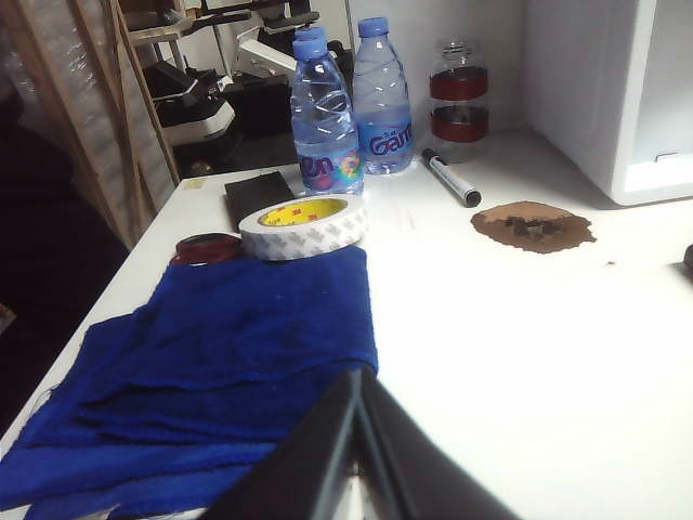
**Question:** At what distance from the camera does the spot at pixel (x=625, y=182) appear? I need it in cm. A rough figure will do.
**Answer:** ~43 centimetres

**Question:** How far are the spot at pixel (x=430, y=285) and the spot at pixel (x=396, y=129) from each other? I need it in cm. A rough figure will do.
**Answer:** ~25 centimetres

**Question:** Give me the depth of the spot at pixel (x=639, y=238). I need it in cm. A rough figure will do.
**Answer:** ~38 centimetres

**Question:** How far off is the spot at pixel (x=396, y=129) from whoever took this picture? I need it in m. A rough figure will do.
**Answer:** ~0.56 metres

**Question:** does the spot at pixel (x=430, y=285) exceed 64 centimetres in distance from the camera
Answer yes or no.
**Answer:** no

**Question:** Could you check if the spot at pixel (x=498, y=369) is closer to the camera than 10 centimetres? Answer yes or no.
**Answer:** no

